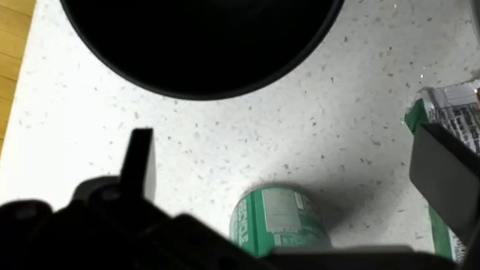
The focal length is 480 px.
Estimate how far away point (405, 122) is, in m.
0.267
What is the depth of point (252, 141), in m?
0.280
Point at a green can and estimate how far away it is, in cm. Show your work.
Position in the image: (279, 219)
Endpoints: (229, 223), (319, 214)
Size in the image = sqrt((319 - 229)^2 + (223 - 214)^2) = 90 px
Actual size ≈ 5.0 cm
Depth = focal length * actual size / size in the image = 480 * 5.0 / 90 = 26.7 cm
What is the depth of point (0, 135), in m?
1.294
